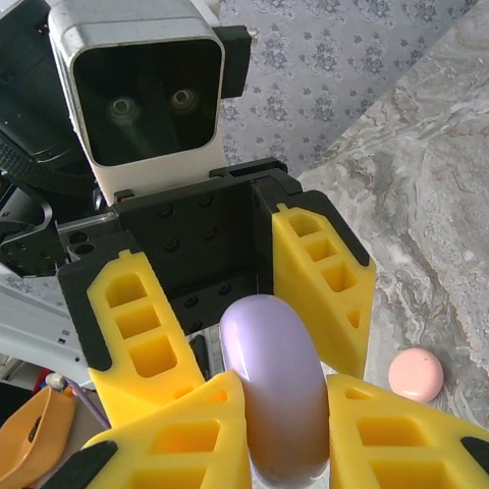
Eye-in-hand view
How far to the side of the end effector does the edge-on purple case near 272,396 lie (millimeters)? 3 millimetres to the left
